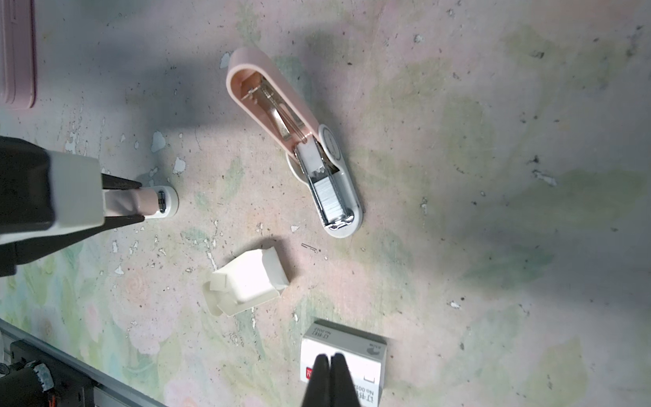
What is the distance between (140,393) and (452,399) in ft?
1.045

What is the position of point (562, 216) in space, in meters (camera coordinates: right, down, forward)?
(0.119, 0.006, 0.133)

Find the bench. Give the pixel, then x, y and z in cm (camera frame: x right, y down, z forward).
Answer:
(515, 173), at (10.0, -1.5, 14.1)

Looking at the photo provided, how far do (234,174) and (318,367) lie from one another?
0.551ft

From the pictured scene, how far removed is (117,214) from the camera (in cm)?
20.5

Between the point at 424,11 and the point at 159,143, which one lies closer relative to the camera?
the point at 424,11

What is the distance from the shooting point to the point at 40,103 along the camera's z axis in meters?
0.340

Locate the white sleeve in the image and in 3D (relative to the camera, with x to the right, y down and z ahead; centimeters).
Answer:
[368, 357], at (2.6, 8.8, 15.9)

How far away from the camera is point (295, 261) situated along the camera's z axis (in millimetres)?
197

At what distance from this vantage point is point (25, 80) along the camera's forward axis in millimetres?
336

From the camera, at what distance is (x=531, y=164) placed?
0.138m

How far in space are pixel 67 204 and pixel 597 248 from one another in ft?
0.742

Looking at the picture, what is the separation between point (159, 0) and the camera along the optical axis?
24.6 centimetres

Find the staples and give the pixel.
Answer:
(327, 191)

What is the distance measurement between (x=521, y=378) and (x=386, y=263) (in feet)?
0.298

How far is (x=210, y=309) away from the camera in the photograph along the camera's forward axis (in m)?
0.203

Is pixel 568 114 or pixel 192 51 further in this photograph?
pixel 192 51

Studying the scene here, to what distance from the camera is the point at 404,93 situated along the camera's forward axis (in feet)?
0.533

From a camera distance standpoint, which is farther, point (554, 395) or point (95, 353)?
point (95, 353)

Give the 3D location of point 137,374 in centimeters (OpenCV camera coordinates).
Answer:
(-20.4, 17.4, 28.2)
